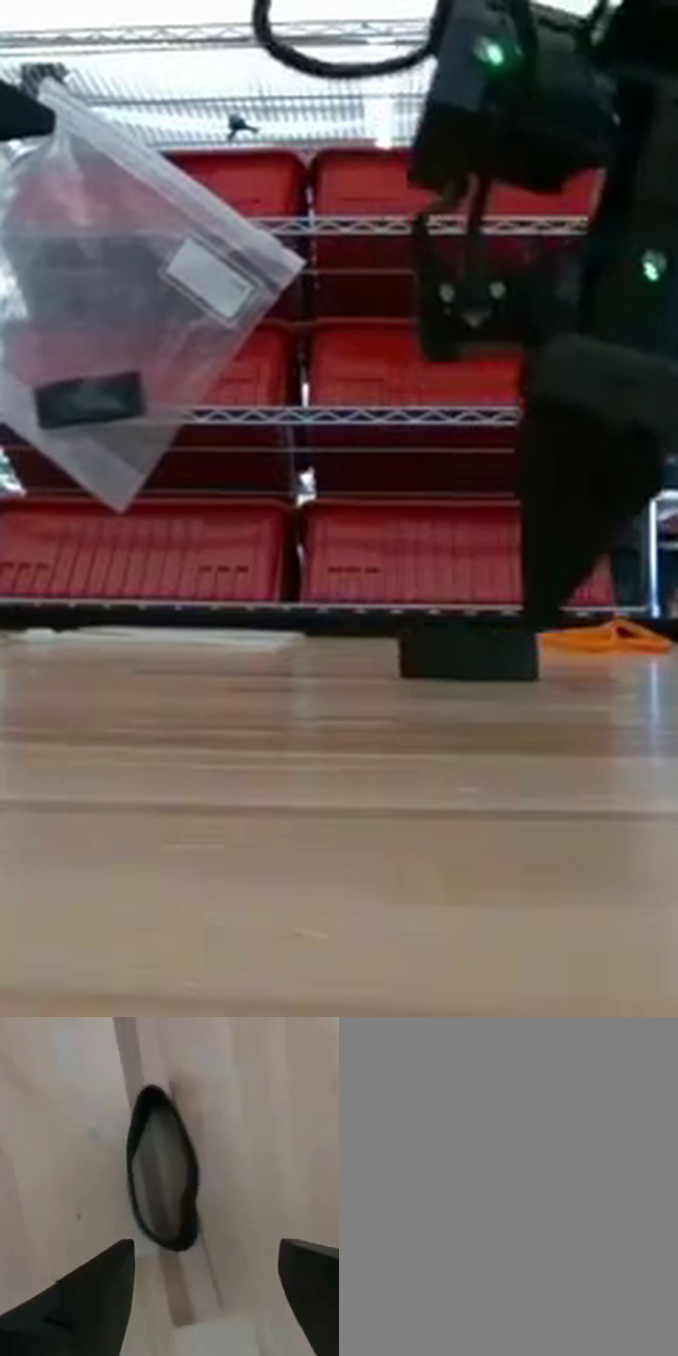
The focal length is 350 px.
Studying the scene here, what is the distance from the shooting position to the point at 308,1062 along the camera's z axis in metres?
0.144

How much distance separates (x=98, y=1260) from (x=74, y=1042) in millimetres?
87

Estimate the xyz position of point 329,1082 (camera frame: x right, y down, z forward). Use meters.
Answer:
(0.066, -0.043, 0.146)

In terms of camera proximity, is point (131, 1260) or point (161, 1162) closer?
point (131, 1260)

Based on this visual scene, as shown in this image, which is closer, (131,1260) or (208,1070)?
(131,1260)

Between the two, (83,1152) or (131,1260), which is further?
(83,1152)

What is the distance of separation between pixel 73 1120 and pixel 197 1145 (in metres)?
0.048

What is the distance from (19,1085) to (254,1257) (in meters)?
0.111

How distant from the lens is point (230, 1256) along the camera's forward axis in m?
0.140

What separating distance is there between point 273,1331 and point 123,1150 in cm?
9.4

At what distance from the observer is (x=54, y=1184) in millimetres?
131

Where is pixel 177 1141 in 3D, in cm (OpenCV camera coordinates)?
(0.3, -1.7, 13.7)

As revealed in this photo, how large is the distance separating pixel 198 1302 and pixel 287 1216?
0.049 metres

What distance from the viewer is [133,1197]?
5.27 inches

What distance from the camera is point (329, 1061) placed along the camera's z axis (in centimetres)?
14.6

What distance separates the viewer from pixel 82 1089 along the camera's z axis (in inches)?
5.23

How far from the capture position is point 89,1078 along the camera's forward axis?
0.437 ft

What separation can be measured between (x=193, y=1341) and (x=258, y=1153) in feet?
0.259

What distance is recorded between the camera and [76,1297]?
0.068 meters

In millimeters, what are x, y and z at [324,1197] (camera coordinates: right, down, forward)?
(64, 5, 145)

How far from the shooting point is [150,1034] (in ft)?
0.447
